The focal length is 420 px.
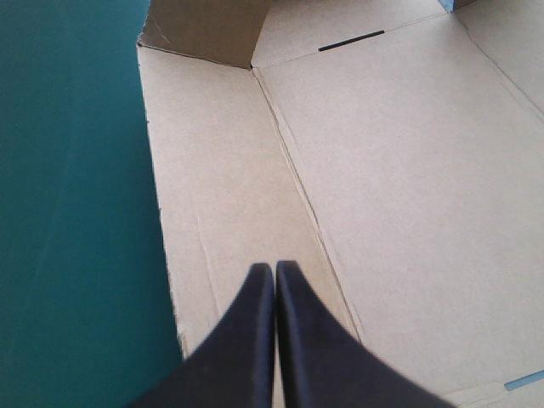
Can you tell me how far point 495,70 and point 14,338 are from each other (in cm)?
38.6

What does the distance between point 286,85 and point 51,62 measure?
0.233m

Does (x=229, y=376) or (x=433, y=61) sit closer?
(x=229, y=376)

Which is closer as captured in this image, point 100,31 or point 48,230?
point 48,230

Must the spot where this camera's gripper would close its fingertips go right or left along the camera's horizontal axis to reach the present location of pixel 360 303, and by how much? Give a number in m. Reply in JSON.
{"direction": "right", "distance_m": 0.052}

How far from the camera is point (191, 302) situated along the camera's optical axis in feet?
0.659

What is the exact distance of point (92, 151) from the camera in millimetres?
338

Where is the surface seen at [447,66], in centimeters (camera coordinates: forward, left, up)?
(34.0, -14.4, 9.4)

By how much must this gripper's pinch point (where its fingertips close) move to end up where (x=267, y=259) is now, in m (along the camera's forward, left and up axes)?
(0.123, 0.002, -0.013)

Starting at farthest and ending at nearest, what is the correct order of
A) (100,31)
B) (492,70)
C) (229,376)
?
(100,31), (492,70), (229,376)

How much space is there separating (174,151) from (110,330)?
114 millimetres

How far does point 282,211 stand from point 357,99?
120 mm

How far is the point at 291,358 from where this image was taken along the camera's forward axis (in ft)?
0.240

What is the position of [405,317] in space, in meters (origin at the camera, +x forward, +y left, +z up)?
(0.238, -0.077, -0.076)

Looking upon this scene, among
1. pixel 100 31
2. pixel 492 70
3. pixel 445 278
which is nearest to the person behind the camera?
pixel 445 278

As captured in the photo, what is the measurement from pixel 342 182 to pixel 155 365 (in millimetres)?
164

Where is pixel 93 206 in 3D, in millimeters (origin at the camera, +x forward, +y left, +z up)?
(307, 127, -17)

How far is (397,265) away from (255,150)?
125 mm

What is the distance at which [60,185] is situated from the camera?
1.055ft

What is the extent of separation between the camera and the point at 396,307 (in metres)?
0.241

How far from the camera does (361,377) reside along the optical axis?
6.4cm

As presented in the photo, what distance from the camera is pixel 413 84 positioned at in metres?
0.335

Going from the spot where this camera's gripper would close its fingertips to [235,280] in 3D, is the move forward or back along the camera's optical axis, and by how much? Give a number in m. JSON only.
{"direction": "forward", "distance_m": 0.102}

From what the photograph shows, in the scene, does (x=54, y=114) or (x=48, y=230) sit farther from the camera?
(x=54, y=114)

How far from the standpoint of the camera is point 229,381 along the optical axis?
65 millimetres

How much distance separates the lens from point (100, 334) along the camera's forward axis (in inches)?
9.98

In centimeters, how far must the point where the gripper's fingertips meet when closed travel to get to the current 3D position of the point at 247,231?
13.1
